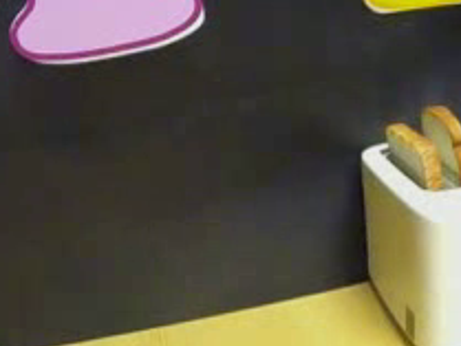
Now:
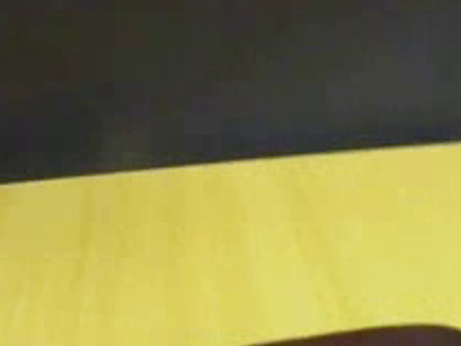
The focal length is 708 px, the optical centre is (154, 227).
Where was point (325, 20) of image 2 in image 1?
[144, 243]
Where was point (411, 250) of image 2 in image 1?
out of view
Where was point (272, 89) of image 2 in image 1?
[121, 287]
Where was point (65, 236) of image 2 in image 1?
out of view
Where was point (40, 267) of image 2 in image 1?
out of view
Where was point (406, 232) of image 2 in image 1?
out of view
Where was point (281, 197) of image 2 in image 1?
out of view
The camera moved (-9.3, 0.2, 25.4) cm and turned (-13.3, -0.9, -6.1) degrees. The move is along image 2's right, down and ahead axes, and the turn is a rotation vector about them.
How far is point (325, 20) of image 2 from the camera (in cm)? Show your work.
Same point in image 1: (144, 243)
Lens distortion: too large to triangulate
Depth by eye ≈ 39.2 cm
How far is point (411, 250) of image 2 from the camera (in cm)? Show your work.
Same point in image 1: out of view, so can't triangulate
Depth by eye ≈ 38.4 cm
